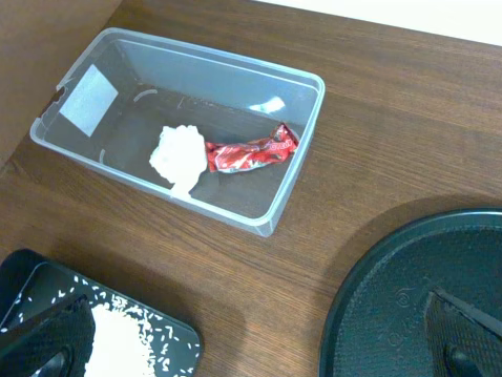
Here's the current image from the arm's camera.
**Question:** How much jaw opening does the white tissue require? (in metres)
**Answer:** approximately 0.075 meters

